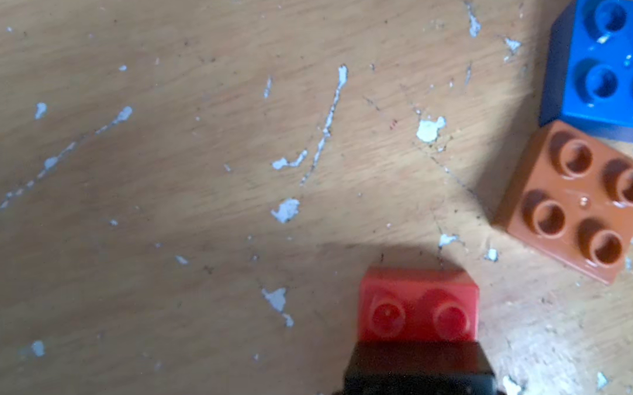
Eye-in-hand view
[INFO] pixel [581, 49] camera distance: 89 mm
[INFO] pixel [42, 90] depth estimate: 140 mm
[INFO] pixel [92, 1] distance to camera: 136 mm
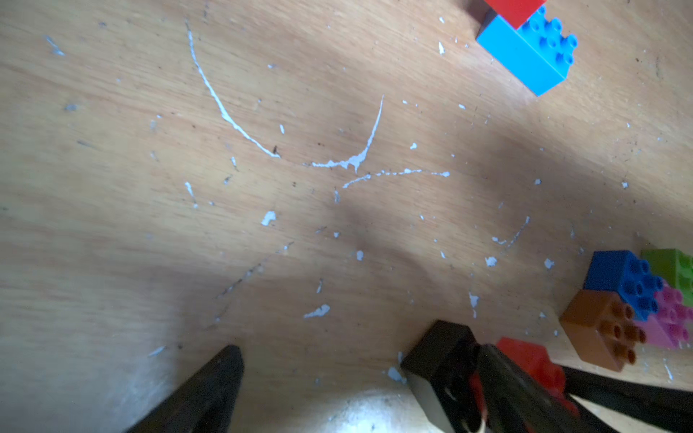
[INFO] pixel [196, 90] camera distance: 108 mm
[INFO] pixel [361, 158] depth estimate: 129 mm
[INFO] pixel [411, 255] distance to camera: 131 mm
